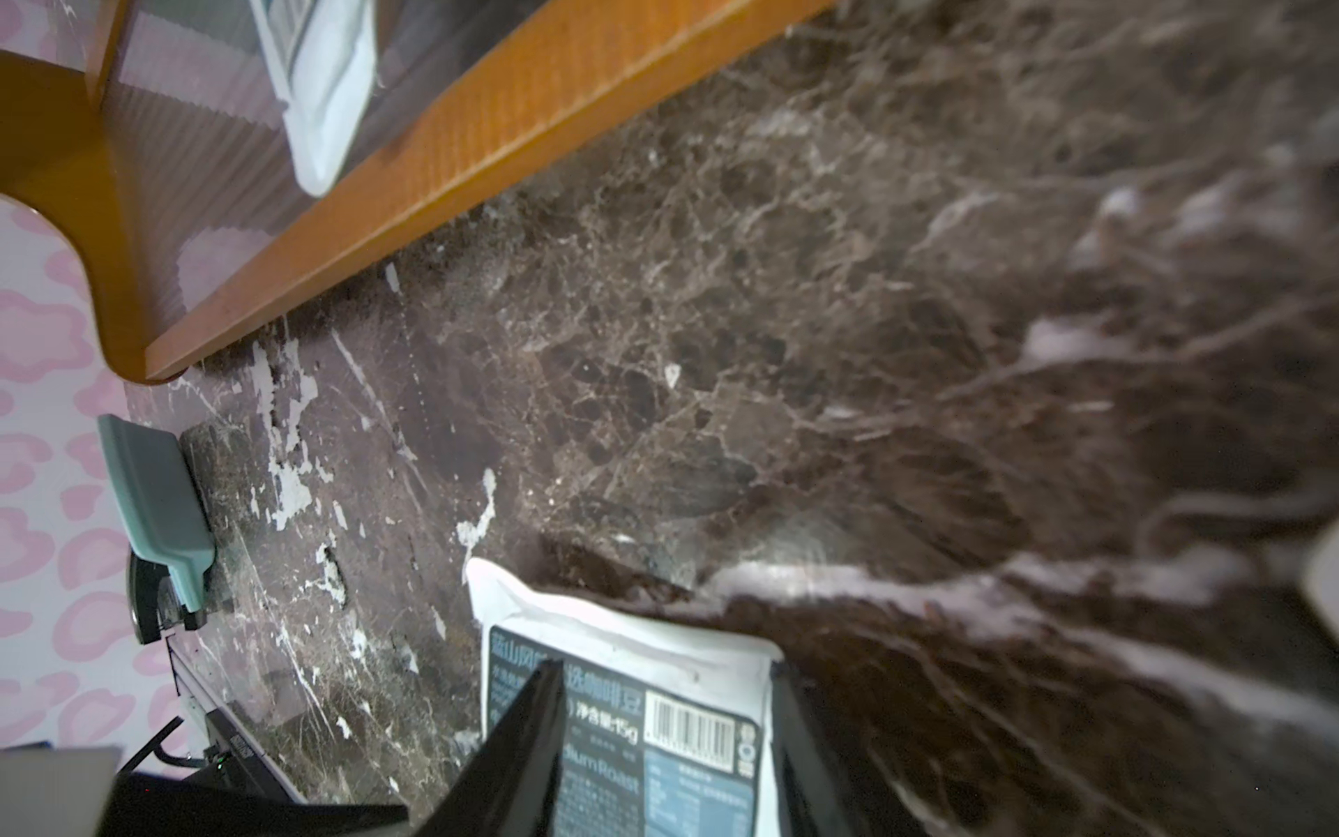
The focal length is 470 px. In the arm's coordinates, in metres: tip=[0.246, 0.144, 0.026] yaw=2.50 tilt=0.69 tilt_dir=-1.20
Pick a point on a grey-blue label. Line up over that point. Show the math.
Grey-blue label: pixel (634, 789)
Where the gripper would land: (698, 657)
Error right in the picture ≈ -0.015 m
Error up in the picture ≈ -0.036 m
Picture right, in the arm's axes = (cos(yaw), sin(yaw)) = (cos(2.50), sin(2.50)) = (-0.801, 0.598)
Picture up, in the arm's axes = (-sin(yaw), cos(yaw)) = (-0.598, -0.801)
Move = error right * picture right + error up * picture up = -0.015 * (-0.801, 0.598) + (-0.036) * (-0.598, -0.801) = (0.034, 0.020) m
New position = tip + move = (0.246, 0.144) + (0.034, 0.020) = (0.280, 0.164) m
Distance to move = sqrt(0.034^2 + 0.020^2) = 0.039 m
Lined up before the move (within 0.02 m)? 0.039 >= 0.02, so no
